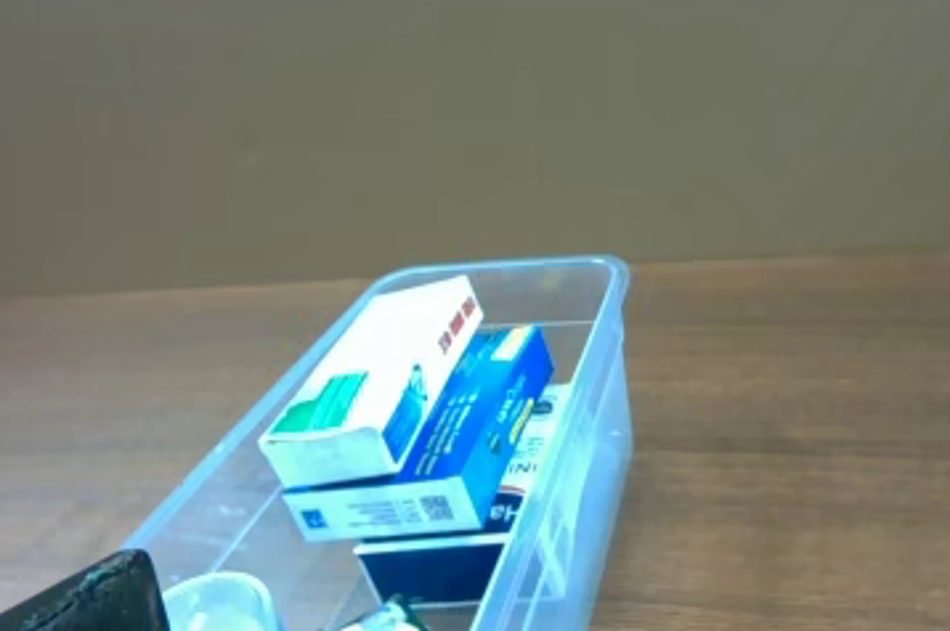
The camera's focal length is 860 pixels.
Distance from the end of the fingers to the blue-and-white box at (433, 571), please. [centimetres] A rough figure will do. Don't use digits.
twenty-seven centimetres

